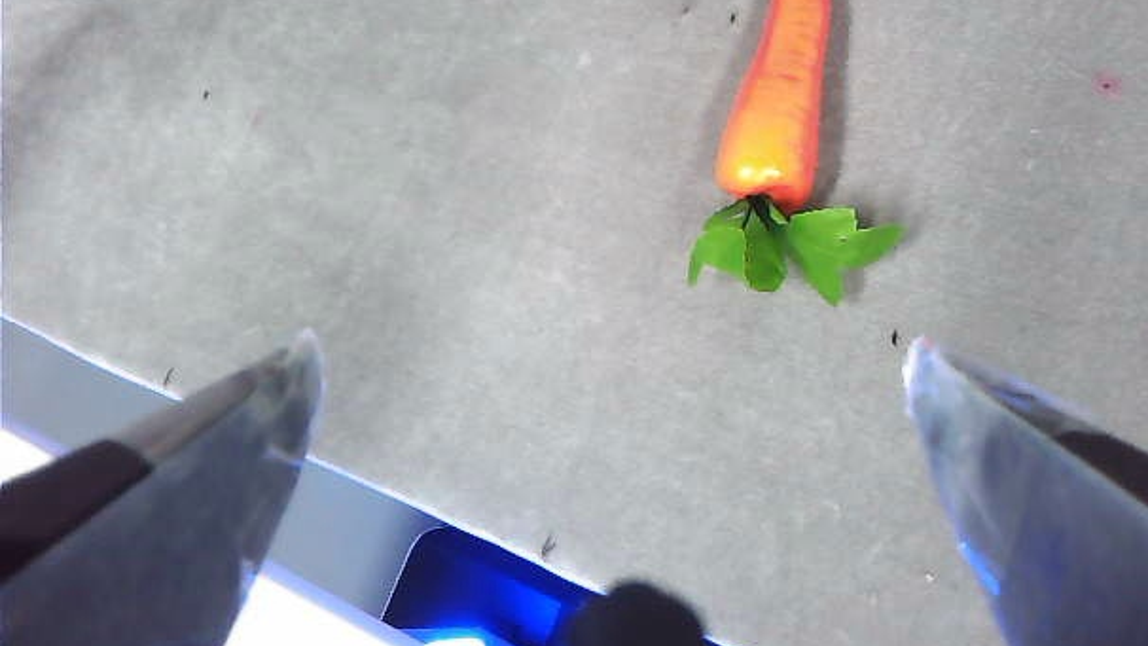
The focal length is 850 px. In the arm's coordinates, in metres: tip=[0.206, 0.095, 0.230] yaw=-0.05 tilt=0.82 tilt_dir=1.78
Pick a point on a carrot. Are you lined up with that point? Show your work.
Carrot: at (768, 144)
Where the gripper would land if it went straight down: (765, 492)
Gap right in the picture ≈ 0.014 m
Gap up in the picture ≈ 0.128 m
Picture right, in the arm's axes = (cos(yaw), sin(yaw)) = (cos(-0.05), sin(-0.05)) = (0.999, -0.050)
Picture up, in the arm's axes = (-sin(yaw), cos(yaw)) = (0.050, 0.999)
Move = gap right · picture right + gap up · picture up = 0.014 · (0.999, -0.050) + 0.128 · (0.050, 0.999) = (0.020, 0.127) m
Goal = tip + move = (0.206, 0.095) + (0.020, 0.127) = (0.226, 0.222) m
Distance to move = √(0.020² + 0.127²) = 0.129 m
Lined up (within 0.02 m)? 0.129 ≥ 0.02, so no
